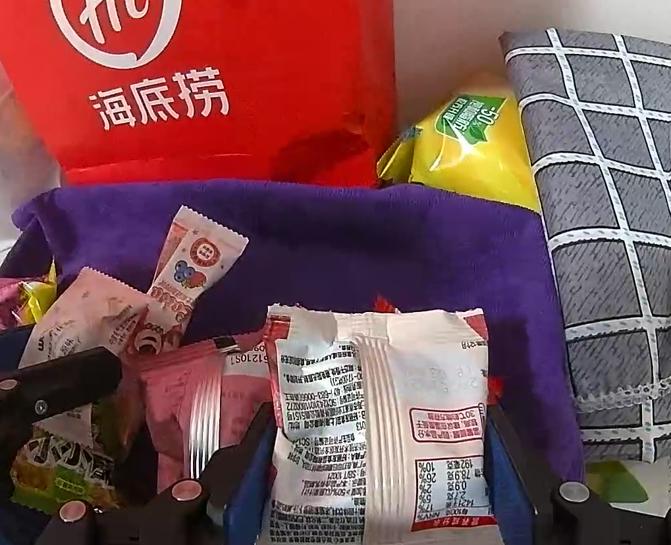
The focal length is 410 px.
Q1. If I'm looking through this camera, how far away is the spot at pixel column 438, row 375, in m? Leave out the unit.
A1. 0.10

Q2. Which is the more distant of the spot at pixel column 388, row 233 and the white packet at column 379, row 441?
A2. spot at pixel column 388, row 233

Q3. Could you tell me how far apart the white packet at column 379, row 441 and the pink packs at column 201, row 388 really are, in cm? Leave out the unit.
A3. 6

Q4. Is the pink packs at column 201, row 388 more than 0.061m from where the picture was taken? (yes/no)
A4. Yes.

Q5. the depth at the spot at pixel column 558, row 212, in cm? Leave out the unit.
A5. 15

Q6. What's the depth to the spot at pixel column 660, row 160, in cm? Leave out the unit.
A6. 16

